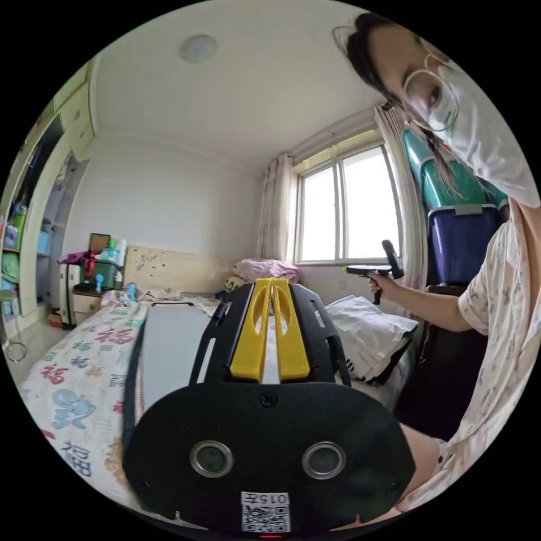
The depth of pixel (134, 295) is 2.00 metres.
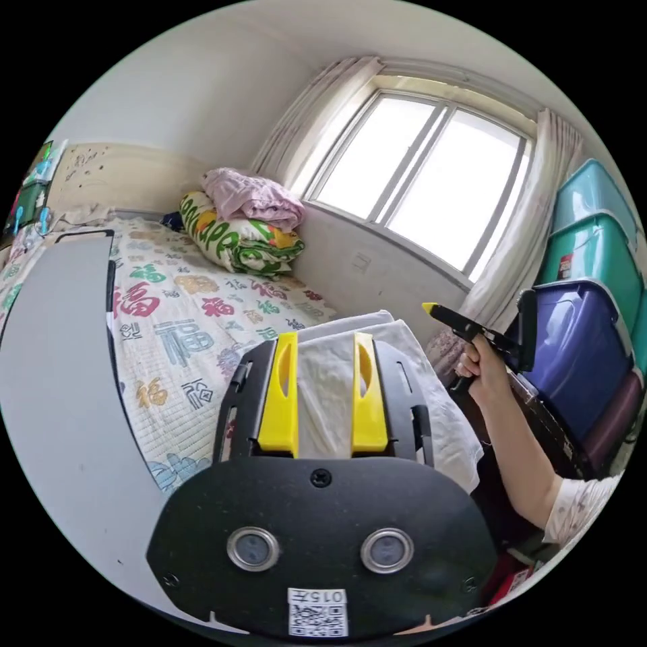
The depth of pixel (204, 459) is 0.35 metres.
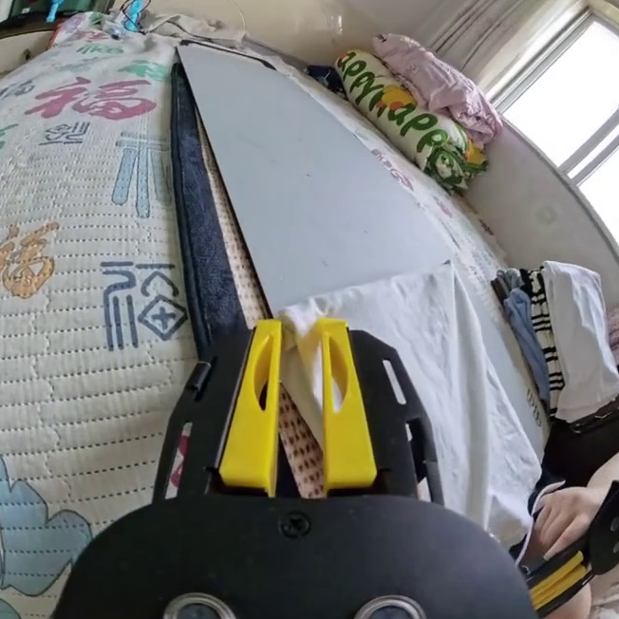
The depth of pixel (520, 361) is 0.76 metres.
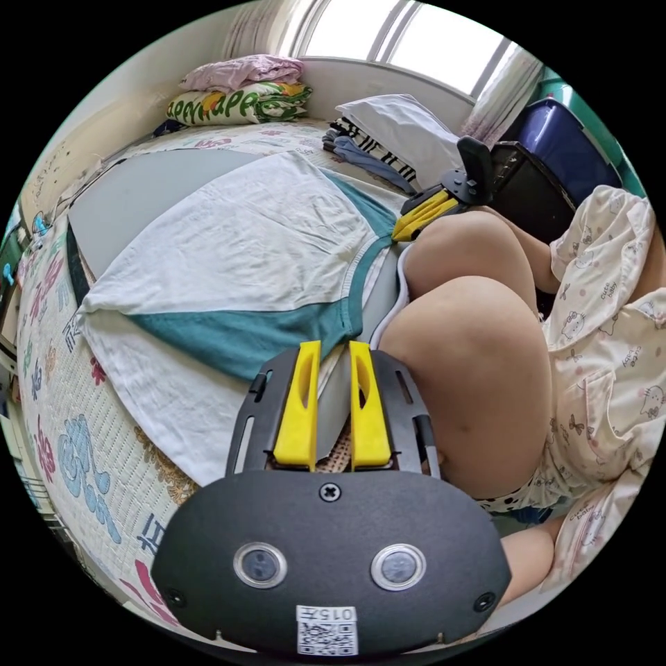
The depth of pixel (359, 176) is 0.61 metres.
